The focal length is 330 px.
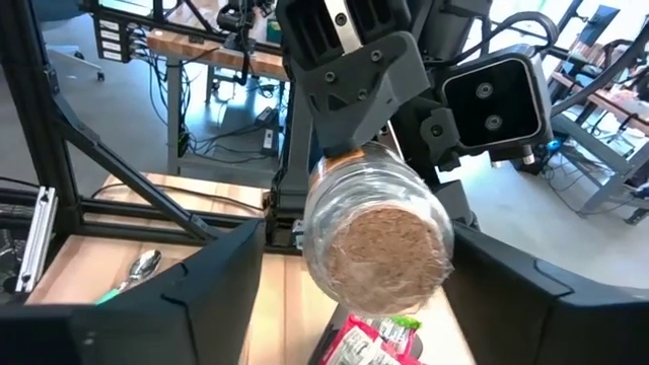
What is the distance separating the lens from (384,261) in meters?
0.077

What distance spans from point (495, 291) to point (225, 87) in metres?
2.891

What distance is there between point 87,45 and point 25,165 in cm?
154.4

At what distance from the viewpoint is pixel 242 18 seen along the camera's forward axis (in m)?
1.347

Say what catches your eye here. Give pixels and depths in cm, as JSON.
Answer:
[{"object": "red packet", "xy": [365, 340], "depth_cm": 42.2}]

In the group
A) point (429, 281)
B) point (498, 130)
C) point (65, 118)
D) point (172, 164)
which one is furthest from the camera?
point (172, 164)

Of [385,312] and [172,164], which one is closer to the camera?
[385,312]

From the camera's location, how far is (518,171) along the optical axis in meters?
3.356

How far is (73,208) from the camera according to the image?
0.532m

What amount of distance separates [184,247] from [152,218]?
0.294ft

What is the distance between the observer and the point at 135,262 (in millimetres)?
549

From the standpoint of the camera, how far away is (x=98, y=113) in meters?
2.205

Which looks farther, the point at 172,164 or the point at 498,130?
the point at 172,164

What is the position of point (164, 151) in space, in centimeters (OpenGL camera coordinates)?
(-99.4, 17.8, -207.2)

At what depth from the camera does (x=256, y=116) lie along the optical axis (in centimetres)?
251.8

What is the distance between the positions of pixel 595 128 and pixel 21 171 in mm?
4575

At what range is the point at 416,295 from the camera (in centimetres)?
8.1

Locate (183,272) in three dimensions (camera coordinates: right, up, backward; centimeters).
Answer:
(-2.9, -1.9, -6.9)
